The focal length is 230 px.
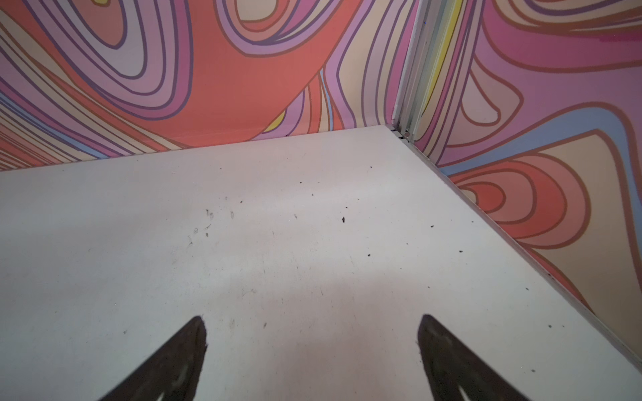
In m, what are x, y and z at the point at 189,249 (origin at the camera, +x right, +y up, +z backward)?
(-0.119, -0.047, -0.228)

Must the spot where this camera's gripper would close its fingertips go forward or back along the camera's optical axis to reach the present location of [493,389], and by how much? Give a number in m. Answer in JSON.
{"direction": "back", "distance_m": 0.037}

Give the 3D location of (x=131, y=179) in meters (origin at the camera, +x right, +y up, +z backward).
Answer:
(-0.247, 0.027, -0.315)

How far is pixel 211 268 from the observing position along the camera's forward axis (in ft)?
0.69

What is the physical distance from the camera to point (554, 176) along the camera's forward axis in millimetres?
236

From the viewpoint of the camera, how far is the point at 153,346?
0.17m

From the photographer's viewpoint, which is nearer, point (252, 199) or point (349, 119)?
point (252, 199)

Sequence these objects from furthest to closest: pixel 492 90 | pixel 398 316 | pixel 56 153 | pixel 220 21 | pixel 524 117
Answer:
pixel 56 153
pixel 220 21
pixel 492 90
pixel 524 117
pixel 398 316

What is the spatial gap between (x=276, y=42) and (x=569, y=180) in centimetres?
38.9

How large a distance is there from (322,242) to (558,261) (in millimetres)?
261

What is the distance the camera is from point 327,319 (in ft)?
0.58

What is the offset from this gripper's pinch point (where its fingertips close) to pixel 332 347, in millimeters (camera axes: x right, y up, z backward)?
(19, -50, -69)

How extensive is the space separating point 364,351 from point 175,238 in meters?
0.21

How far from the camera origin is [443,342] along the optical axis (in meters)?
0.08

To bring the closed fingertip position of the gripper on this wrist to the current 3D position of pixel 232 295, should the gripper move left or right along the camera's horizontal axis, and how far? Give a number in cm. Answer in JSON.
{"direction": "left", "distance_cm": 6.4}

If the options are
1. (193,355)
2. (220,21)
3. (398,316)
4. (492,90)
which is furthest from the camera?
(220,21)

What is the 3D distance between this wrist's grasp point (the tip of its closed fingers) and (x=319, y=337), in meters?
0.09

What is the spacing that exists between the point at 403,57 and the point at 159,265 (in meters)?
0.46

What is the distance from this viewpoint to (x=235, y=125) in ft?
1.31

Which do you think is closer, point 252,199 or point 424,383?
point 424,383

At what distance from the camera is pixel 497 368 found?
0.502ft

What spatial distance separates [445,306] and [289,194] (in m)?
0.19

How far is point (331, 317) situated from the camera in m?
0.18

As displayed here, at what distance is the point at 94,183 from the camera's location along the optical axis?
31.0 cm

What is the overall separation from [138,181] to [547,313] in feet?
1.50

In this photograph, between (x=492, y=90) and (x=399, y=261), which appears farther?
(x=492, y=90)

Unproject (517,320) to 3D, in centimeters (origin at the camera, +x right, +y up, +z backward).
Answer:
(16.4, -8.8, -17.5)
